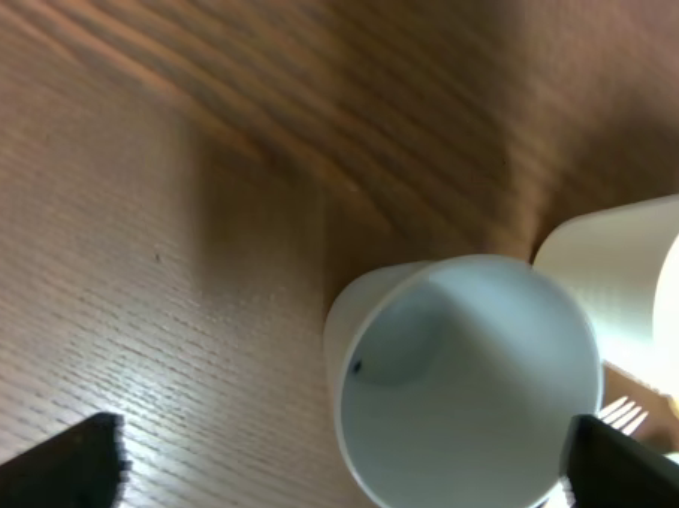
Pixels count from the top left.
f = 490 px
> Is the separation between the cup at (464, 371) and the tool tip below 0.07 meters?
No.
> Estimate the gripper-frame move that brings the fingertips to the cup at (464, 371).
Right 0.053 meters; down 0.053 meters; forward 0.090 meters.
